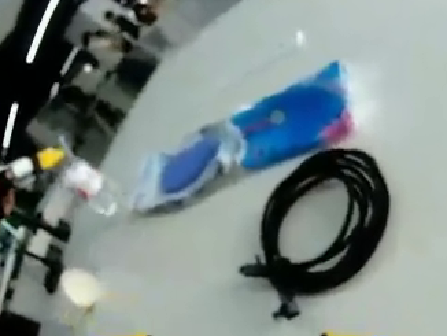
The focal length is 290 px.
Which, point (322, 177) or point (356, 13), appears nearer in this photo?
point (322, 177)

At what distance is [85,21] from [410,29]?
4.30 metres

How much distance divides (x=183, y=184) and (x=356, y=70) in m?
0.25

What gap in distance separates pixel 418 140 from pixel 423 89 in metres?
0.06

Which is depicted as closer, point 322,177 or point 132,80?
point 322,177

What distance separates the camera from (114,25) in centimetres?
348.2

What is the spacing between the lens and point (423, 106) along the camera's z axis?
0.19m

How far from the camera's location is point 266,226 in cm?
22.0

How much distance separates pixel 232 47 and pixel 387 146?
19.03 inches

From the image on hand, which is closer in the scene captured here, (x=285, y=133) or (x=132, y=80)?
(x=285, y=133)

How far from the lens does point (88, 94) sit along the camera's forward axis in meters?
3.93

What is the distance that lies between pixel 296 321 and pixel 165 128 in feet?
1.62

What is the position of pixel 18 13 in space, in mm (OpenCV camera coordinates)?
(-2426, -1969, 2481)

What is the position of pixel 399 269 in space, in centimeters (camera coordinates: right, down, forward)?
(10.4, 5.7, 14.1)

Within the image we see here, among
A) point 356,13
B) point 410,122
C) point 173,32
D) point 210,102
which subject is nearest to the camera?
point 410,122

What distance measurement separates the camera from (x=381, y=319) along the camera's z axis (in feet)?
0.43

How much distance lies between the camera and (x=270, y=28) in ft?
1.68

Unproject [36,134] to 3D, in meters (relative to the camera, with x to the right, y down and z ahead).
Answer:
(-3.043, -0.635, 4.038)

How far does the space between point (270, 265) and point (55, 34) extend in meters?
4.60

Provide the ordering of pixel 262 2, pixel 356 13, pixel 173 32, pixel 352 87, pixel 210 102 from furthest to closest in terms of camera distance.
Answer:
pixel 173 32 → pixel 262 2 → pixel 210 102 → pixel 356 13 → pixel 352 87

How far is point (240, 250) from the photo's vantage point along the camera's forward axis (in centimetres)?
24.6

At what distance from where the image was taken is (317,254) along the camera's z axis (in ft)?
0.62

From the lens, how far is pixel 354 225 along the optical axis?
0.18 metres
